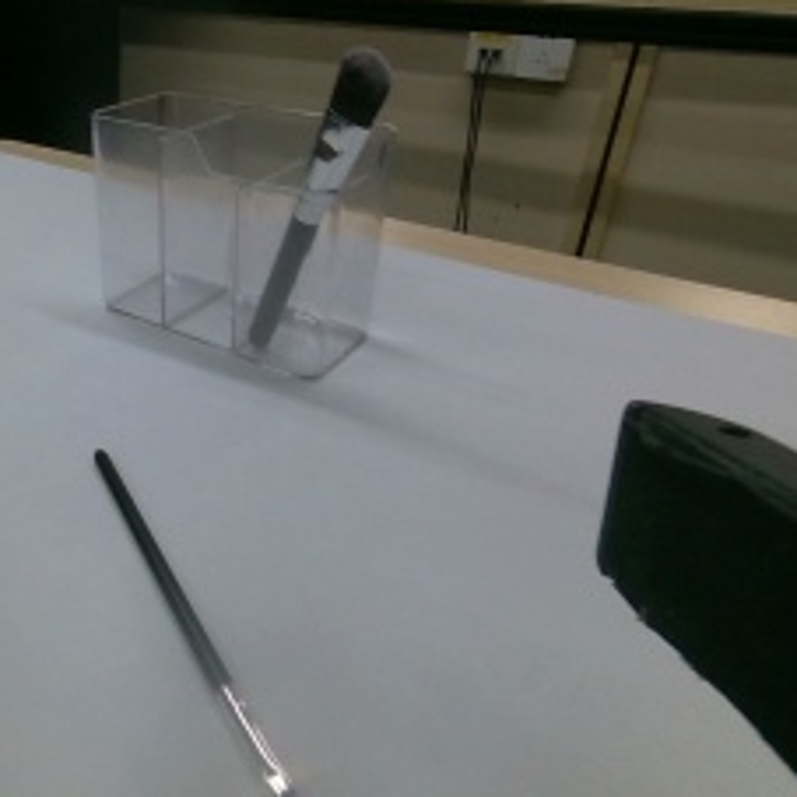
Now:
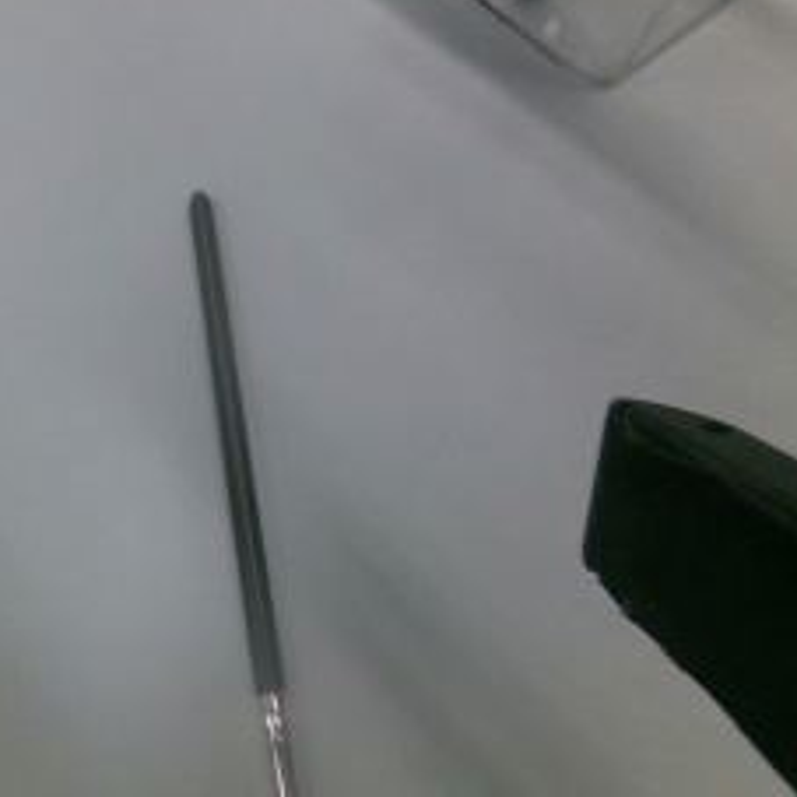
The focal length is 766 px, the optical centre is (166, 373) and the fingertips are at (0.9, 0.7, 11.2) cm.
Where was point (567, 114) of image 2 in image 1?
[299, 393]
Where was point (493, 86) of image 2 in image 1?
[255, 388]
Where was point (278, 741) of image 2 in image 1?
[241, 709]
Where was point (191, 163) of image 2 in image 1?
[90, 438]
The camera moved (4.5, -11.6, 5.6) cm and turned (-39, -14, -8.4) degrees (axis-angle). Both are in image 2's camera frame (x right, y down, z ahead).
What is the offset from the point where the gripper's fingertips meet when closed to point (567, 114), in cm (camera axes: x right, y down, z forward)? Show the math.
Same point in image 1: (299, 393)
Lens distortion: small
Corrected for the turn = (299, 393) rotated by (39, 14, 8.4) degrees = (619, -195)
Parallax in y = -195 − 114 = -309 px
Pixels from centre = -195 − 373 = -568 px
Depth = (focal length × move down − pixels from centre × move ahead) / parallax = (766 × (-11.6) − (-568) × 5.6) / (-309) = (-8885.6 − (-3180.8)) / (-309) = -5704.8 / (-309) = 18.5 cm
Right of the camera = (x − centre x) × depth / focal length = (567 − 166) × 18.5 / 766 = 9.7 cm
Down from the camera = (y − centre y) × depth / focal length = (114 − 373) × 18.5 / 766 = -6.3 cm
Offset = (right, down, depth) − fingertips = (9.7, -6.3, 18.5) − (0.9, 0.7, 11.2) = (8.8, -7.0, 7.3) cm
Would the fingertips close on that exact spot? no
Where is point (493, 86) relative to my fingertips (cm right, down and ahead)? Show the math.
Same point in image 1: (255, 388)
Lens distortion: small
Corrected for the turn = (255, 388) rotated by (39, 14, 8.4) degrees = (559, -209)
Parallax in y = -209 − 86 = -295 px
Pixels from centre = -209 − 373 = -582 px
Depth = (focal length × move down − pixels from centre × move ahead) / parallax = (766 × (-11.6) − (-582) × 5.6) / (-295) = (-8885.6 − (-3259.2)) / (-295) = -5626.4 / (-295) = 19.1 cm
Right of the camera = (x − centre x) × depth / focal length = (493 − 166) × 19.1 / 766 = 8.2 cm
Down from the camera = (y − centre y) × depth / focal length = (86 − 373) × 19.1 / 766 = -7.2 cm
Offset = (right, down, depth) − fingertips = (8.2, -7.2, 19.1) − (0.9, 0.7, 11.2) = (7.3, -7.9, 7.9) cm
Would the fingertips close on that exact spot? no
